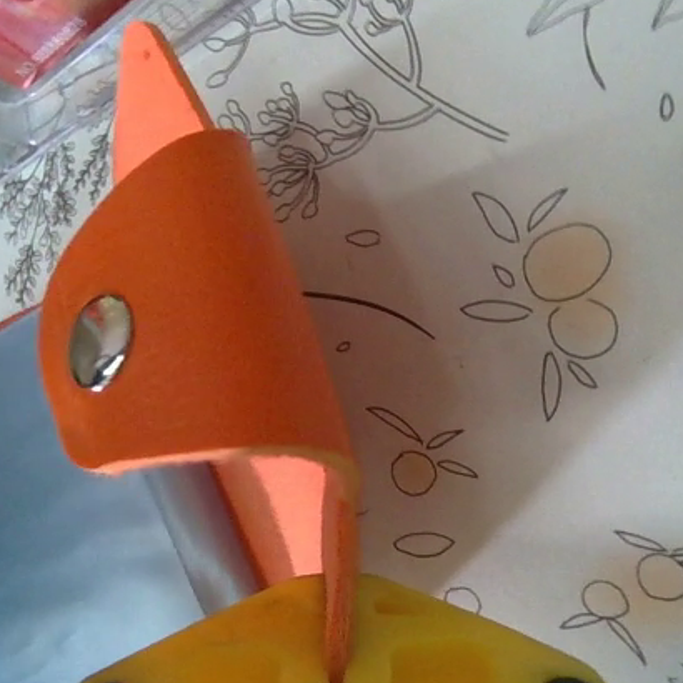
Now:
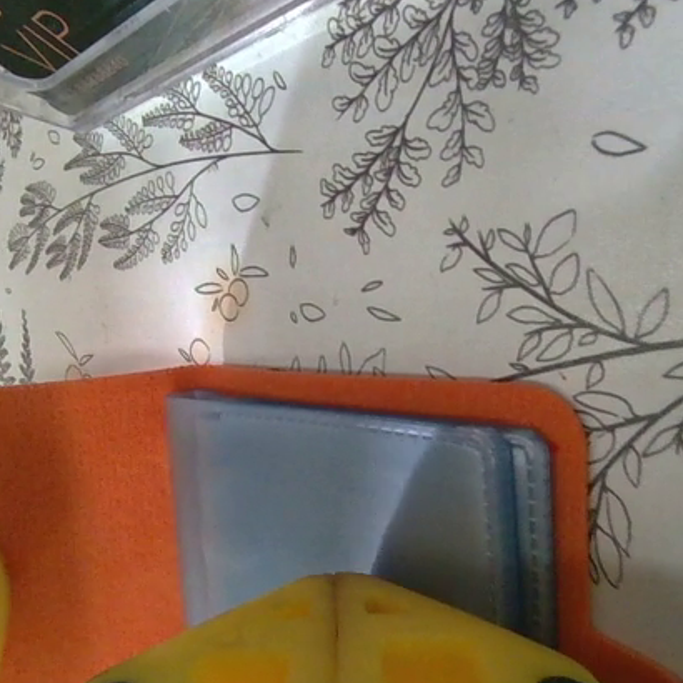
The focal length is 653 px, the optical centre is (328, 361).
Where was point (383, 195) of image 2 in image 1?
[27, 280]
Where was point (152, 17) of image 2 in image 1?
out of view
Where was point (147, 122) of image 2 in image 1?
out of view
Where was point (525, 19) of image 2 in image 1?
[64, 194]
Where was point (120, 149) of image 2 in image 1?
out of view
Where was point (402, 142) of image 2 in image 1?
[31, 253]
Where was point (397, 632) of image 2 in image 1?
on the gripper
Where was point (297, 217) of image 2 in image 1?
out of view
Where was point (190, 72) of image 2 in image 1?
out of view
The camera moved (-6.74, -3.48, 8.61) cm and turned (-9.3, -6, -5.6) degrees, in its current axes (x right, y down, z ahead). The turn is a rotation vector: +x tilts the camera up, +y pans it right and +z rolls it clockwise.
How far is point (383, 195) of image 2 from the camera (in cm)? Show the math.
Same point in image 1: (27, 280)
Lens distortion: small
Without the rotation = (27, 280) rotated by (9.3, 6, 5.6) degrees = (111, 149)
Disparity in x = 111 - 383 = -272 px
Pixels from centre = 111 - 328 = -217 px
Depth = (focal length · move right - pixels from centre · move ahead) / disparity = (653 · (-6.74) - (-217) · 8.61) / (-272) = (-4401.22 - (-1868.37)) / (-272) = -2532.85 / (-272) = 9.3 cm
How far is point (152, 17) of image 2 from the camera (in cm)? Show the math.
Same point in image 1: out of view, so can't triangulate
Depth by eye ≈ 10.0 cm
